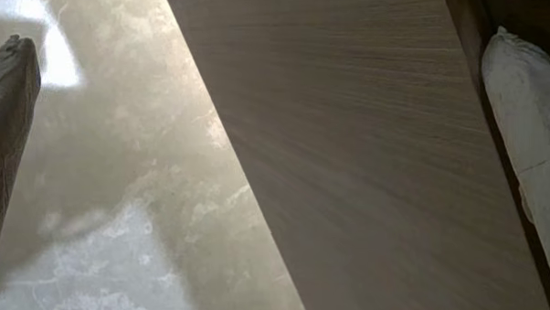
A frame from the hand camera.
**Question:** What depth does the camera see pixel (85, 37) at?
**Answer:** 54.2 cm.

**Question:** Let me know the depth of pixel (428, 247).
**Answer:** 18.5 cm.

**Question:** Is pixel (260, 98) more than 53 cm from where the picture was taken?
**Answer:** No.

